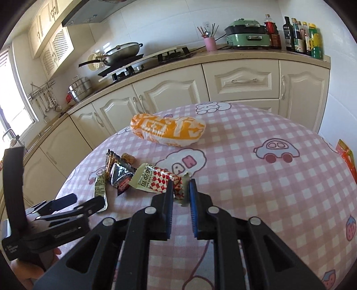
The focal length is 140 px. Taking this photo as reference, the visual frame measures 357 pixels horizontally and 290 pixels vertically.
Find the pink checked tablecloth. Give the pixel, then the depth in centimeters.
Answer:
[256,178], 14.1 centimeters

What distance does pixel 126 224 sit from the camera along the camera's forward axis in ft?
0.228

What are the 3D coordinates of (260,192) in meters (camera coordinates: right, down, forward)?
(0.088, 0.047, 0.127)

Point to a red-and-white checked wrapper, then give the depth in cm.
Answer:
(156, 182), 14.1 cm

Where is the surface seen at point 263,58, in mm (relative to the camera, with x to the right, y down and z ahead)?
(403, -440, 459)

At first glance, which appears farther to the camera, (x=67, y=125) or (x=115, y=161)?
(x=67, y=125)

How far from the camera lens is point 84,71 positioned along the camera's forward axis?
1195 mm

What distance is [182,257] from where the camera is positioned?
0.332ft

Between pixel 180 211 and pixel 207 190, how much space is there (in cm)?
3.9

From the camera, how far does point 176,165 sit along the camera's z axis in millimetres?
196

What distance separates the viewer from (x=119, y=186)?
0.173 m

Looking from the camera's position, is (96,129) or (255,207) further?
(96,129)

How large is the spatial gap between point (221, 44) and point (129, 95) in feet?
2.713

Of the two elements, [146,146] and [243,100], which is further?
[243,100]

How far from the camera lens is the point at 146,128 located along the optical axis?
0.709ft

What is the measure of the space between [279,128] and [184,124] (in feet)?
0.518

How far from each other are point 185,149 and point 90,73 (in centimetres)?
173.0

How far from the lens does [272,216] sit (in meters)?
0.102

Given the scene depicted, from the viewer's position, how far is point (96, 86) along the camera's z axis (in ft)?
4.362
